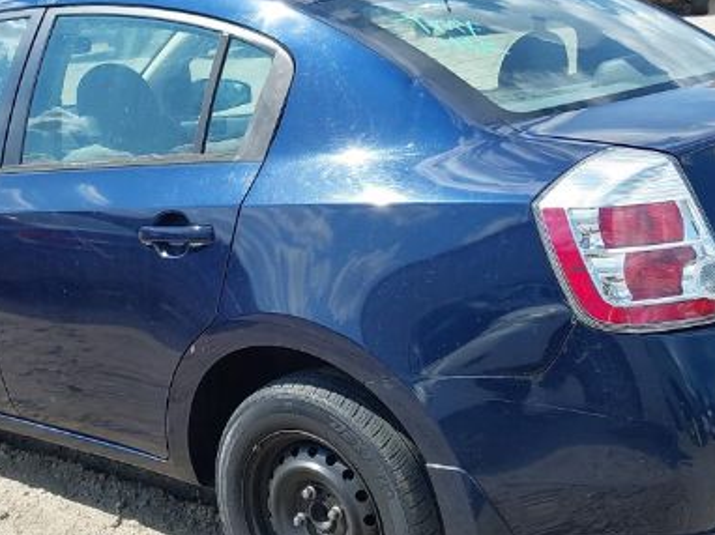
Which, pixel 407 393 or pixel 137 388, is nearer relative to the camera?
pixel 407 393

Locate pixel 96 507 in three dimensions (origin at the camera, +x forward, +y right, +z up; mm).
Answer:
(4010, -867, -799)

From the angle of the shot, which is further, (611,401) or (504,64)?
(504,64)

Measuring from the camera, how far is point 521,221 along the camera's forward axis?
2.62 meters

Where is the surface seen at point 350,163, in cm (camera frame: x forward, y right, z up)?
(291, -2, 24)

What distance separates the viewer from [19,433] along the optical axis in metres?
3.83

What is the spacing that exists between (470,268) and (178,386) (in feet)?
3.19

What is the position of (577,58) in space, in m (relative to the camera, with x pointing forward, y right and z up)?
(3.42, 0.59, 0.56)

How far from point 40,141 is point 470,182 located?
150cm

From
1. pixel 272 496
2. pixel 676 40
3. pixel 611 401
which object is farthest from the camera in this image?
pixel 676 40

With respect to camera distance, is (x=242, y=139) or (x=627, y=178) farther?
(x=242, y=139)

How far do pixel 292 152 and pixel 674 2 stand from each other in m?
21.5

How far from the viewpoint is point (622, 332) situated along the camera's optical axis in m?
2.54

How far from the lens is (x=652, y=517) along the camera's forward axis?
262 centimetres

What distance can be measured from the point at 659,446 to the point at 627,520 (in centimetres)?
20

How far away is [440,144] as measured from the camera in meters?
2.83

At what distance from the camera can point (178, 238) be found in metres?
3.13

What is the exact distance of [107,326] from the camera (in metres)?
3.36

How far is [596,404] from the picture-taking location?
2.58 m

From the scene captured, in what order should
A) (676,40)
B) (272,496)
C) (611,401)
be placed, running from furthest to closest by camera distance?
(676,40) → (272,496) → (611,401)

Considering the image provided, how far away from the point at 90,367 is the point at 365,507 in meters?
0.97

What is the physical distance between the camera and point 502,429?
267 cm

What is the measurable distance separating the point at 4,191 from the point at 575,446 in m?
1.90
